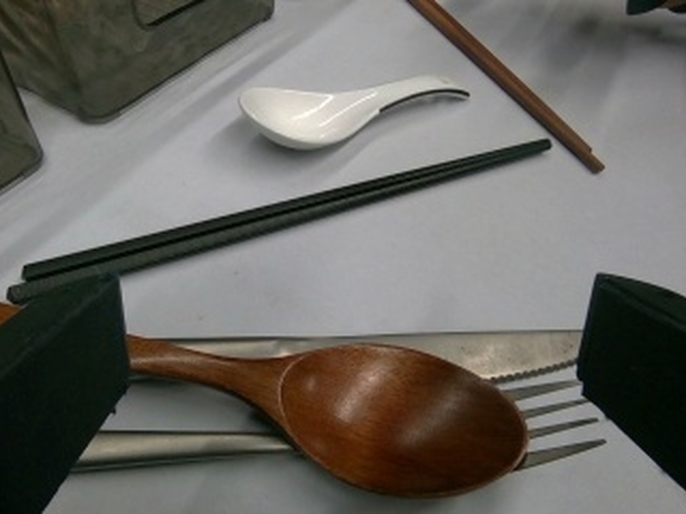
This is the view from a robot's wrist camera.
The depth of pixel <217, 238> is 16.9 cm.
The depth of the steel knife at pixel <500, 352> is 16.0 cm.
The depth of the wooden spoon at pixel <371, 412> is 12.8 cm.
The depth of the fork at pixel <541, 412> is 15.0 cm.
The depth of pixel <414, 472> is 11.8 cm.
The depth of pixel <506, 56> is 30.1 cm.
